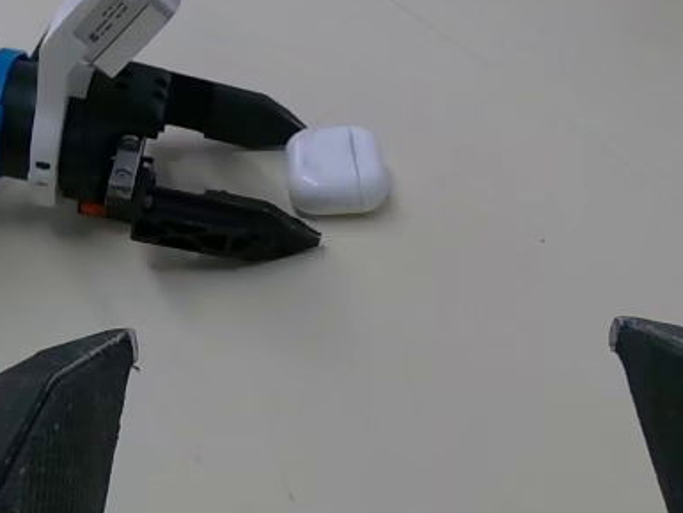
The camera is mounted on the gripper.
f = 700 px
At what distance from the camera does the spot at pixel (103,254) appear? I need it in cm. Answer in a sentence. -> Measured from the camera, the spot at pixel (103,254) is 28.6 centimeters away.
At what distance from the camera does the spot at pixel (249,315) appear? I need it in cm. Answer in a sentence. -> Measured from the camera, the spot at pixel (249,315) is 26.5 centimeters away.
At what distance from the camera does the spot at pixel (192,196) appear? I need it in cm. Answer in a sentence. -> Measured from the camera, the spot at pixel (192,196) is 27.3 centimeters away.
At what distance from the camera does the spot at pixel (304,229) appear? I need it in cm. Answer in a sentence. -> Measured from the camera, the spot at pixel (304,229) is 28.7 centimeters away.
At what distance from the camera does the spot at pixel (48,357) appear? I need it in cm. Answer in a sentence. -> Measured from the camera, the spot at pixel (48,357) is 8.5 centimeters away.
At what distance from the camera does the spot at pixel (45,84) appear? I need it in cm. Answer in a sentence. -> Measured from the camera, the spot at pixel (45,84) is 24.7 centimeters away.
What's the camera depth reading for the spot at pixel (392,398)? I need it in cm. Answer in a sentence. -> The estimated depth of the spot at pixel (392,398) from the camera is 23.7 centimeters.
